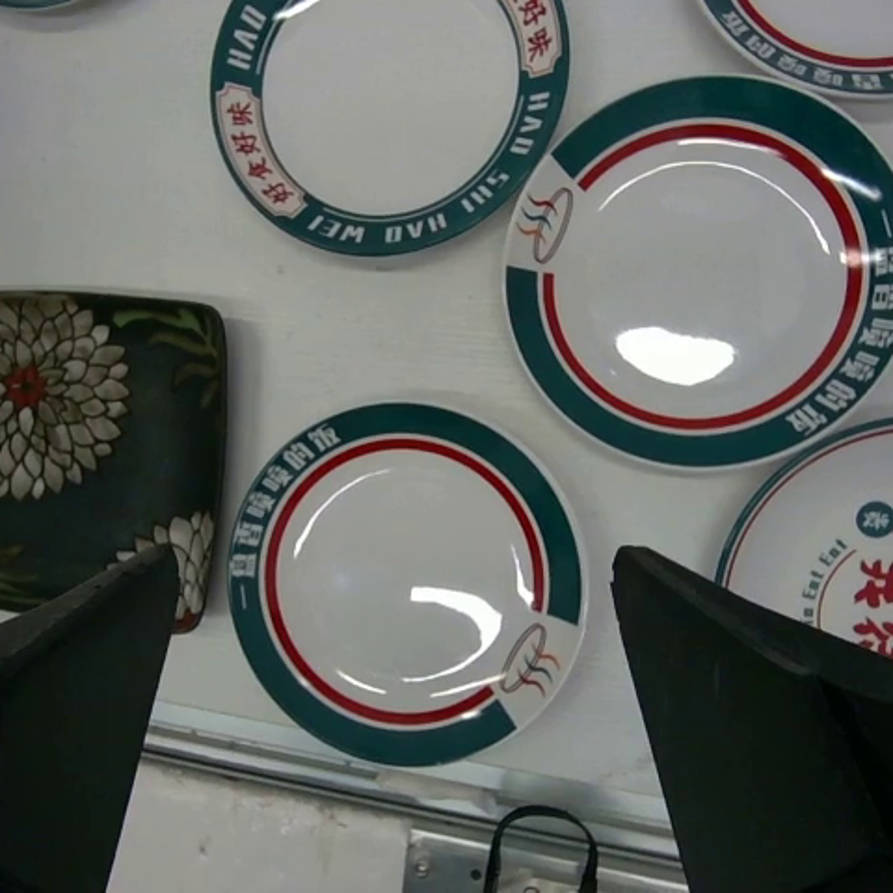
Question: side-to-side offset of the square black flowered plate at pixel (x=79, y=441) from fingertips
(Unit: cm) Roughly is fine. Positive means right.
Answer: -19

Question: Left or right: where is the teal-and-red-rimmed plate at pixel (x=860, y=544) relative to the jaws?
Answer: right

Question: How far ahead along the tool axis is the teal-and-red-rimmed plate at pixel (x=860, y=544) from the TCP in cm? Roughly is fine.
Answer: 12

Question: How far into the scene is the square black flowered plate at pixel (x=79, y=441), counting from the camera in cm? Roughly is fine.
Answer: 44

